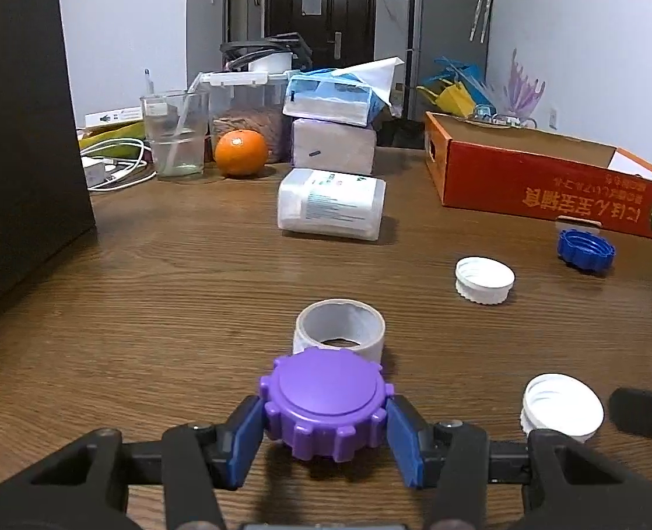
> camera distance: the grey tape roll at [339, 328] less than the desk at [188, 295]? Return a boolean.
true
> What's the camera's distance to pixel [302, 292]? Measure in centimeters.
28.6 centimeters or so.
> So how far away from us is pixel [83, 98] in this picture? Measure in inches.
Maybe 99.0 inches.
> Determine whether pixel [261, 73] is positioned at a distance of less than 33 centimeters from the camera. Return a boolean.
false
